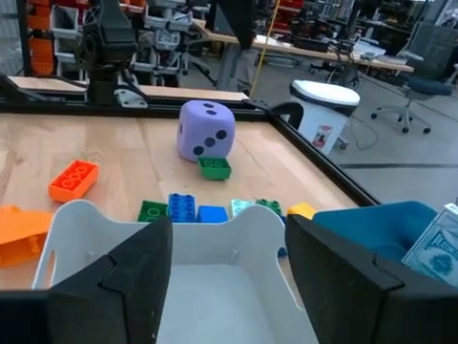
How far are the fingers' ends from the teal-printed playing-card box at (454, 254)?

352mm.

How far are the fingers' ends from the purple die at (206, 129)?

367mm.

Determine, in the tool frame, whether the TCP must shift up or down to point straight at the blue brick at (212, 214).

Down.

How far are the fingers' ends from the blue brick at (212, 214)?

241mm.

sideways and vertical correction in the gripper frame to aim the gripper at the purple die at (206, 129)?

1mm to the right, 46mm down.

